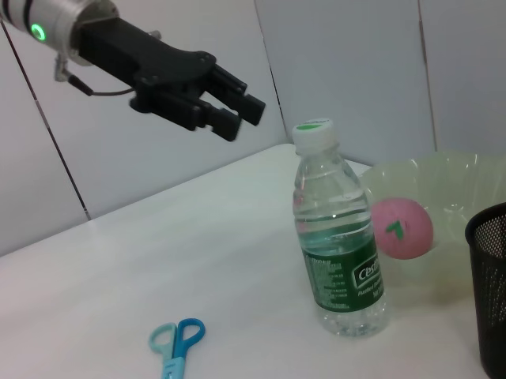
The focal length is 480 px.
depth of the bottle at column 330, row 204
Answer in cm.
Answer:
Around 35.5 cm.
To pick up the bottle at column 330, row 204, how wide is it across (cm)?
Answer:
Around 5.6 cm.
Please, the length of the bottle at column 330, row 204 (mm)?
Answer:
Around 180 mm.
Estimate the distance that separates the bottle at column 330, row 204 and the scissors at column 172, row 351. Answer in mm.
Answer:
Around 203 mm.
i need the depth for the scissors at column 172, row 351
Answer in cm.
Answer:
Around 43.3 cm.
